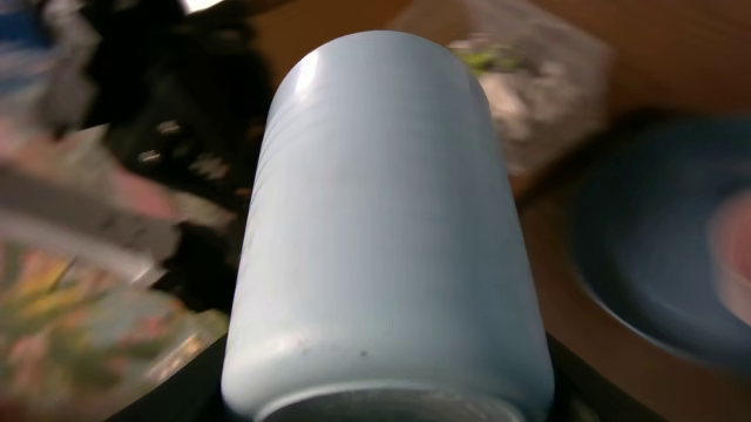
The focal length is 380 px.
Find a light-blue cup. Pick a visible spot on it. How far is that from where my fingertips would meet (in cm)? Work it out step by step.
Where the fingertips would meet: pixel (371, 348), depth ≈ 9.5 cm
Light-blue cup: pixel (387, 324), depth ≈ 6.4 cm
Ahead = object depth − fingertip depth = 6.4 − 9.5 = -3.1 cm
Right of the fingertips ≈ 0.3 cm
Down from the fingertips ≈ -1.5 cm
Total distance = √(ahead² + right² + down²) = √((-3.1)² + 0.3² + (-1.5)²) = 3.5 cm
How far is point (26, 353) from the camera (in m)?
1.122
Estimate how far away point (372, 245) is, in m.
0.072
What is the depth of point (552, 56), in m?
0.431
